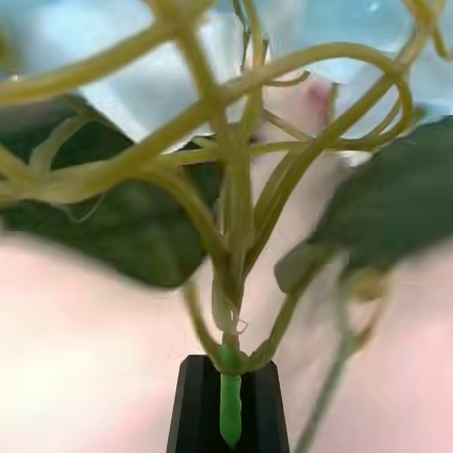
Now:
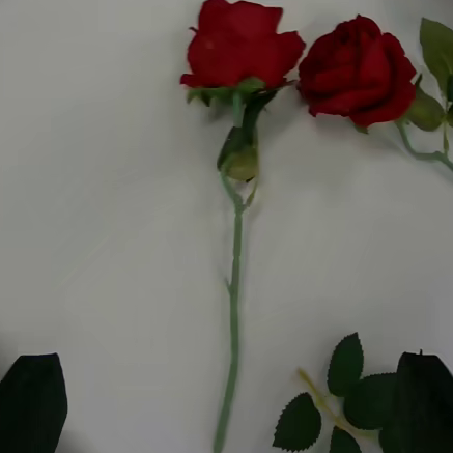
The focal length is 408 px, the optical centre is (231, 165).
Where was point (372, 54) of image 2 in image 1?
out of view
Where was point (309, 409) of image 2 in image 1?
out of view
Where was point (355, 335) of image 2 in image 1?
out of view
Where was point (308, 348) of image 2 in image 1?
out of view
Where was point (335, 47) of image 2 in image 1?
out of view
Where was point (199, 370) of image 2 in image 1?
out of view
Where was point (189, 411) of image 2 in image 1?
out of view
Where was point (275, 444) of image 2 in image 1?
out of view
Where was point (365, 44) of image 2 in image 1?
out of view
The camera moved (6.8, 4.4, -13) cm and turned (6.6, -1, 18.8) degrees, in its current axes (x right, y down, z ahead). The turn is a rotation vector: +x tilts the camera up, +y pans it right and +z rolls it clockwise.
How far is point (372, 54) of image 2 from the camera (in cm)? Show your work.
Match in image 1: out of view, so can't triangulate
Depth ~ 28.4 cm
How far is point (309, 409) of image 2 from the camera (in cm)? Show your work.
Match in image 1: out of view, so can't triangulate
Depth ~ 26.5 cm
